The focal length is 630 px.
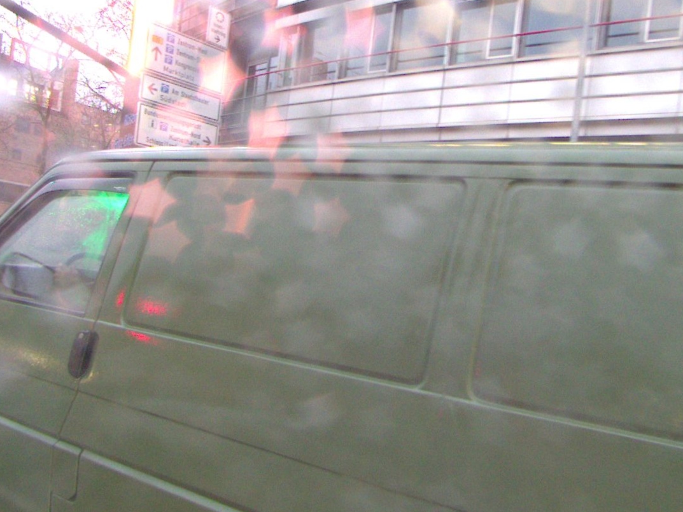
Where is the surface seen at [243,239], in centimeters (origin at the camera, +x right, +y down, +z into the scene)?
(-30, -5, 199)

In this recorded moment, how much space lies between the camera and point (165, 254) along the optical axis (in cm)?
211

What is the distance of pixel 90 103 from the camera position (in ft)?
50.2

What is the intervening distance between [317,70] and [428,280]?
2.49 ft

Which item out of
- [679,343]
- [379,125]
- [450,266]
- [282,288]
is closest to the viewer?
[679,343]

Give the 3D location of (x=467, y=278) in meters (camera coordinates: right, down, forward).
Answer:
(0.28, 0.05, 1.37)

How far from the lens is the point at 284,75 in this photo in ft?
6.38

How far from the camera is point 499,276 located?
1.37 meters

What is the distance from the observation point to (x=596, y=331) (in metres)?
1.31

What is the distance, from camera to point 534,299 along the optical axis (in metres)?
1.30

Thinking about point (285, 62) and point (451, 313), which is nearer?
point (451, 313)

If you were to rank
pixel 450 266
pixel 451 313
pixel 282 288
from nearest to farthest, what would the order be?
1. pixel 450 266
2. pixel 451 313
3. pixel 282 288

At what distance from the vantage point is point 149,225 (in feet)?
7.10

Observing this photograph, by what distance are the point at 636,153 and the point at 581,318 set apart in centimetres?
44

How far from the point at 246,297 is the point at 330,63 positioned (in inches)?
27.2

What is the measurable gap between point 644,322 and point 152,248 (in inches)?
61.1

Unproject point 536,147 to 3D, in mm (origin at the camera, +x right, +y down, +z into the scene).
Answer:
(489, -262, 1555)

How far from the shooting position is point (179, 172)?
7.22ft

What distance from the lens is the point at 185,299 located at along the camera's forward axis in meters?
1.97

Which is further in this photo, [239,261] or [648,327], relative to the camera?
[239,261]

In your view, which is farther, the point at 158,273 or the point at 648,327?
the point at 158,273

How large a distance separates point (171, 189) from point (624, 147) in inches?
56.9

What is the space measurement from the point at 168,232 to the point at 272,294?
2.04 feet
